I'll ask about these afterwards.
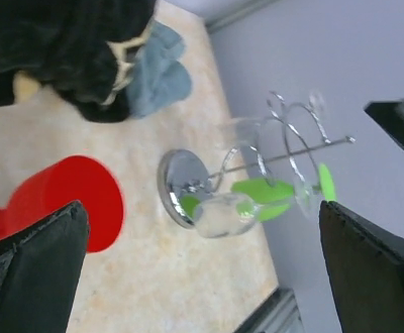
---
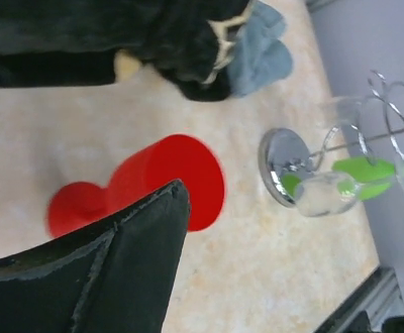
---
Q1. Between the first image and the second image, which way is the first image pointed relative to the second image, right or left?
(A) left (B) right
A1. (B) right

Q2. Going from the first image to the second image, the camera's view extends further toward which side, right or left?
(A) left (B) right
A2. (A) left

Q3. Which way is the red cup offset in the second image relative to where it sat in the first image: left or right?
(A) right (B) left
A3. (A) right

